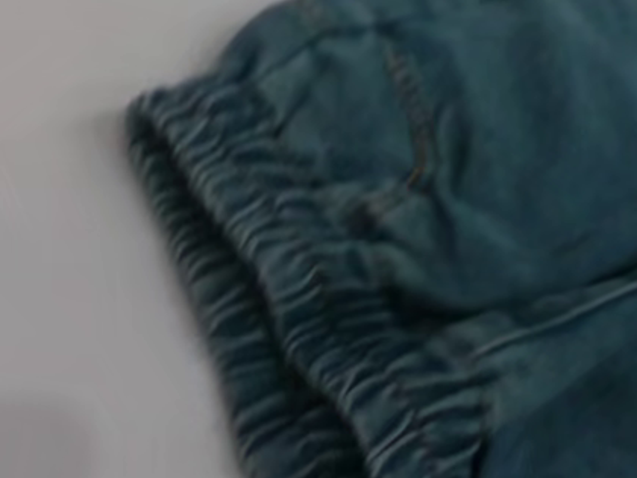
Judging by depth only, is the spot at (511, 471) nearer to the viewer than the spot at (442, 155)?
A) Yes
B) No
A
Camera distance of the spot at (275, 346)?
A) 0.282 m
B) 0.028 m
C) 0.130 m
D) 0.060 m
A
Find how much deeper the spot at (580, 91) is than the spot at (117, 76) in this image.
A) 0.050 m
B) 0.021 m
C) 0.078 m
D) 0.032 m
C
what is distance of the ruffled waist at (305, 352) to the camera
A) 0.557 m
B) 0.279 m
B
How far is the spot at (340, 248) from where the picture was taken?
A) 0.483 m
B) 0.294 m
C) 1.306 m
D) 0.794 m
B
